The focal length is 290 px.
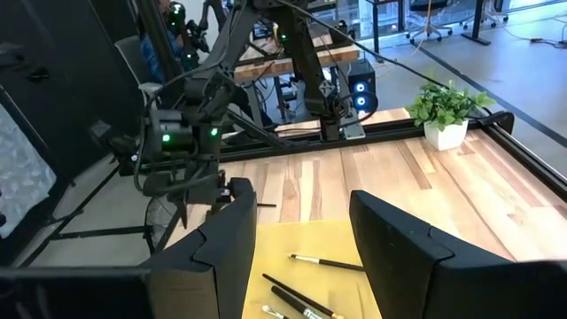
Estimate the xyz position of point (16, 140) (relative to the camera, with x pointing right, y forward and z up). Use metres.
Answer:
(-2.033, 2.183, 0.127)

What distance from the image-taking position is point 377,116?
84.2cm

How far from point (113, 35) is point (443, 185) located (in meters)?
3.349

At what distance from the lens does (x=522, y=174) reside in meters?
0.551

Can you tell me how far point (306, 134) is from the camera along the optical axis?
0.837 meters

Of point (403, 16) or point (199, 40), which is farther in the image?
point (403, 16)

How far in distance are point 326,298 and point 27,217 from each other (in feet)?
8.410

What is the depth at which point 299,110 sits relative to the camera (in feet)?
9.689

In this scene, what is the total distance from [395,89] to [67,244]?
3297 mm

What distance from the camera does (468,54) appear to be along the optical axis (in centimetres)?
370.9

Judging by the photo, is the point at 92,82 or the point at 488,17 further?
the point at 488,17

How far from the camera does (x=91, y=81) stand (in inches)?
114.61

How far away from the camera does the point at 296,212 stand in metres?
0.588

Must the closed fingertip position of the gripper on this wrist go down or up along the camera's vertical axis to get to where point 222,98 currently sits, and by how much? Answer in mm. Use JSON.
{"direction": "up", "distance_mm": 115}

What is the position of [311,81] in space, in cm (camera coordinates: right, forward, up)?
(6.7, 66.2, 17.5)

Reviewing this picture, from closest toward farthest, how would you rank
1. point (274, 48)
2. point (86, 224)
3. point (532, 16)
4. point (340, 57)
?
point (340, 57), point (274, 48), point (86, 224), point (532, 16)

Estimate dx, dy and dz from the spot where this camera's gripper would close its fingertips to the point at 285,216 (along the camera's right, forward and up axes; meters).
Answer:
(-0.003, 0.474, -0.101)

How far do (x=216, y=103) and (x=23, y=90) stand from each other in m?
2.826

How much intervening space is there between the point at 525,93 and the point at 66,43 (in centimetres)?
422.4

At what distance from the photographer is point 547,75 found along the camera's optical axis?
2.776 m

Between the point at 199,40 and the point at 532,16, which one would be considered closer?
the point at 199,40

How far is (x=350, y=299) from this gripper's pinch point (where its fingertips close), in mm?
365

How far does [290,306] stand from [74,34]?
10.846 ft

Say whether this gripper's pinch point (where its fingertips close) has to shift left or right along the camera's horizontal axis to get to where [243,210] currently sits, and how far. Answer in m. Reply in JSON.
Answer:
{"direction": "left", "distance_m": 0.022}

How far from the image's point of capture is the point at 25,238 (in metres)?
2.038

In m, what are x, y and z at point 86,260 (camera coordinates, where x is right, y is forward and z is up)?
(-1.259, 1.835, -0.662)

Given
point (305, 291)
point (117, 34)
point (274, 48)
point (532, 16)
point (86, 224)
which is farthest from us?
point (532, 16)
